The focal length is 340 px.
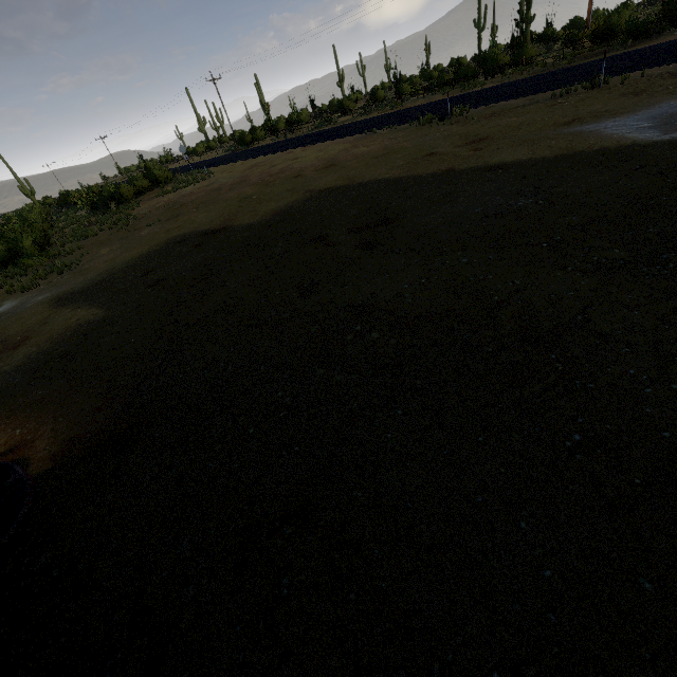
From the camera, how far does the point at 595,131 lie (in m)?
9.54

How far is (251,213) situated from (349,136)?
43.3 ft

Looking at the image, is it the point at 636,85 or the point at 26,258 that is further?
the point at 26,258

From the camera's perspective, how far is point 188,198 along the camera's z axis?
21938 millimetres

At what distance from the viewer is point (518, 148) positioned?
10.2m

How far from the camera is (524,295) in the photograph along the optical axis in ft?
15.0

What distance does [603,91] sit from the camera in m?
12.7

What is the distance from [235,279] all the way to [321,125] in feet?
113

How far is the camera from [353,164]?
15.4 meters

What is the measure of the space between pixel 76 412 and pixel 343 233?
21.6 ft

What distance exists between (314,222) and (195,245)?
186 inches

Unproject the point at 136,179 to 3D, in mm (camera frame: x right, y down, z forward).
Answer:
(-16994, -13426, 28547)

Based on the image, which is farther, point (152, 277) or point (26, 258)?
point (26, 258)

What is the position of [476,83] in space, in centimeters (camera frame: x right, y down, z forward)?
(1038, -1921, 2545)

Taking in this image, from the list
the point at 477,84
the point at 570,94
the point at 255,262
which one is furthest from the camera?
the point at 477,84

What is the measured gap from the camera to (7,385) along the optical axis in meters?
6.98

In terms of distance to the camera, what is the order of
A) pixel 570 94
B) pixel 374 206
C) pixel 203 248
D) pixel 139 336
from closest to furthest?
pixel 139 336 < pixel 374 206 < pixel 203 248 < pixel 570 94

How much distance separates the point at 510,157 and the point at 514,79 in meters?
19.6

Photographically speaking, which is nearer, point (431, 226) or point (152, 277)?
point (431, 226)

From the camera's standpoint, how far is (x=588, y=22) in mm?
22766

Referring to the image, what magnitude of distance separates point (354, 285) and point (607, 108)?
11594 millimetres

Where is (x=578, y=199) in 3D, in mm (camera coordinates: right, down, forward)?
(4545, -2639, 6422)

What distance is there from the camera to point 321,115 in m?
51.2
